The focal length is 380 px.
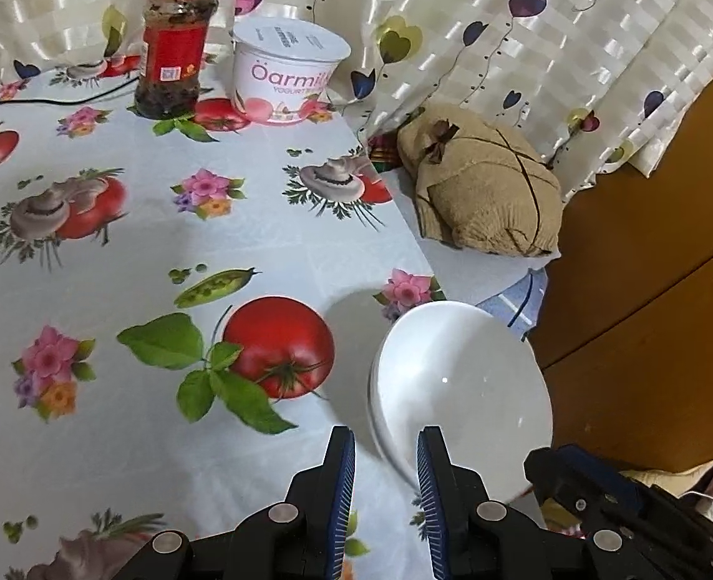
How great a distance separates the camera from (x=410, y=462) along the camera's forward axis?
0.514ft

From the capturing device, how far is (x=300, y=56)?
28.9 cm

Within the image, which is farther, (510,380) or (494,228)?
(494,228)

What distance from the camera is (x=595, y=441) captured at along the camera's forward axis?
31.03 inches

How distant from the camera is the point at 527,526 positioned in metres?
0.064

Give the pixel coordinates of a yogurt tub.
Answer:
[289, 72]

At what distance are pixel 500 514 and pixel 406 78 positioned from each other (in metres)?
0.564

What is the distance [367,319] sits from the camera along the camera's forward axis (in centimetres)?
25.8

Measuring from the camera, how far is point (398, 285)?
0.284 m

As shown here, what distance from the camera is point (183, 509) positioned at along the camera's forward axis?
15.4 centimetres

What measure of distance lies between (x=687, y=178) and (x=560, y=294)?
0.438 metres

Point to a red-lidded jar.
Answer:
[175,47]

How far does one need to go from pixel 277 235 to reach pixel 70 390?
0.173 metres

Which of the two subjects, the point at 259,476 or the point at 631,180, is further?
the point at 631,180

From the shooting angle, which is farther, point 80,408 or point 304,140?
point 304,140

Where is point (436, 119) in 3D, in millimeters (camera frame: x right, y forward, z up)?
(116, 537, 263)

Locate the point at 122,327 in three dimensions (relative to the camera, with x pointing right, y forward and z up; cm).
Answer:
(-13.7, 19.4, -1.7)

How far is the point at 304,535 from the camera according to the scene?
0.231 ft

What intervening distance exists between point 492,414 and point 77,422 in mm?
238
